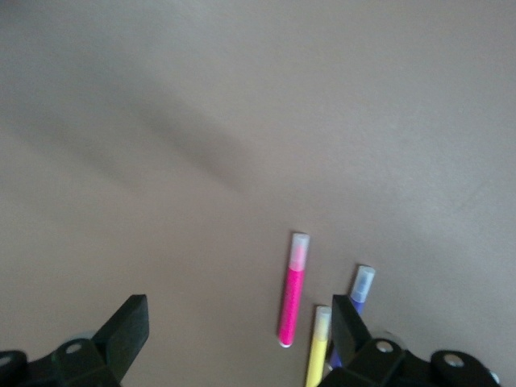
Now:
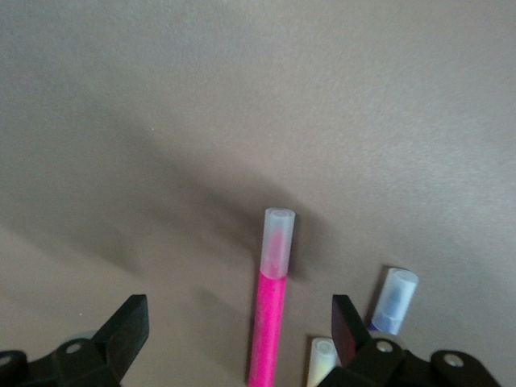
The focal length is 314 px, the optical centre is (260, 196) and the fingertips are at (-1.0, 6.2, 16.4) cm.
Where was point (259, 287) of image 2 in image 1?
[288, 275]
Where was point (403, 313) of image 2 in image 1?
[367, 290]
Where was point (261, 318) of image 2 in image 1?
[289, 294]
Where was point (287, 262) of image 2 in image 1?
[305, 262]
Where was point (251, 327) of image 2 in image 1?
[281, 299]
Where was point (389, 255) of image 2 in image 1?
[360, 257]
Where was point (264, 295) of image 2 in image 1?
[290, 280]
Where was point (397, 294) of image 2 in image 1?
[363, 280]
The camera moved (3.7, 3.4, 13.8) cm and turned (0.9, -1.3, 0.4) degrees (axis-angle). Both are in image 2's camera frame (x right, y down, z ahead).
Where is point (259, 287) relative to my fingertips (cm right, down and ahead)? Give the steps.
Same point in image 1: (288, 275)
Lens distortion: small
Without the rotation = (288, 275) rotated by (-0.9, 1.3, -0.4) degrees = (296, 280)
Parallax in x = 296 - 259 = 37 px
Pixels from centre = 296 - 260 = 36 px
Depth = (focal length · move right - pixels from centre · move ahead) / parallax = (314 · 3.7 - 36 · 13.8) / 37 = (1161.8 - 496.8) / 37 = 665 / 37 = 18.0 cm
Right of the camera = (x - centre x) · depth / focal length = (259 - 260) · 18.0 / 314 = -0.1 cm
Down from the camera = (y - centre y) · depth / focal length = (287 - 196) · 18.0 / 314 = 5.2 cm
Offset = (right, down, depth) - fingertips = (-0.1, 5.2, 18.0) - (-1.0, 6.2, 16.4) = (0.9, -1.0, 1.6) cm
If I closed now, would that point be between the fingertips? no
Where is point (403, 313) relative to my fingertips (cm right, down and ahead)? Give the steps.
Same point in image 1: (367, 290)
Lens distortion: small
Without the rotation = (367, 290) rotated by (-0.9, 1.3, -0.4) degrees = (376, 295)
Parallax in x = 376 - 403 = -27 px
Pixels from centre = 376 - 260 = 116 px
Depth = (focal length · move right - pixels from centre · move ahead) / parallax = (314 · 3.7 - 116 · 13.8) / (-27) = (1161.8 - 1600.8) / (-27) = -439 / (-27) = 16.3 cm
Right of the camera = (x - centre x) · depth / focal length = (403 - 260) · 16.3 / 314 = 7.4 cm
Down from the camera = (y - centre y) · depth / focal length = (313 - 196) · 16.3 / 314 = 6.1 cm
Offset = (right, down, depth) - fingertips = (7.4, 6.1, 16.3) - (-1.0, 6.2, 16.4) = (8.4, -0.1, -0.1) cm
If I closed now, would that point be between the fingertips? no
